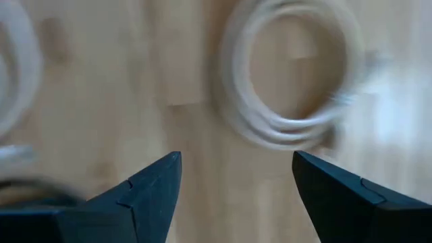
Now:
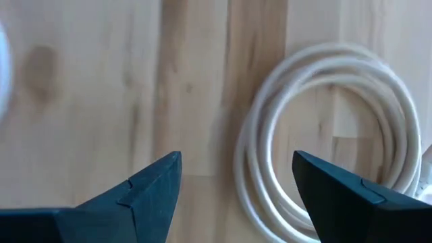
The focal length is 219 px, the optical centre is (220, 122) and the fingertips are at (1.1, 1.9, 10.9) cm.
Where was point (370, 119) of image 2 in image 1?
[322, 40]
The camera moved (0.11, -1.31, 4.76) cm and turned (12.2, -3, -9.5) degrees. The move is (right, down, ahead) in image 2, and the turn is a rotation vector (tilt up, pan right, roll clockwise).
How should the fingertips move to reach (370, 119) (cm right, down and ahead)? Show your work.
Same point in image 1: (322, 40)
Lens distortion: small
Without the rotation = (322, 40) rotated by (-12.2, 3, 9.5) degrees = (339, 106)
Shift in x = 339 - 370 = -31 px
Pixels from centre = 339 - 220 = 119 px
Depth = (focal length * move right - pixels from centre * move ahead) / shift = (219 * 0.11 - 119 * 4.76) / (-31) = (24.09 - 566.44) / (-31) = -542.35 / (-31) = 17.5 cm
Right of the camera: about 12.2 cm
Down from the camera: about -0.2 cm
From the fingertips = (right, down, depth) - fingertips = (12.2, -0.2, 17.5) - (1.1, 1.9, 10.9) = (11.1, -2.1, 6.6) cm
Between the fingers? no
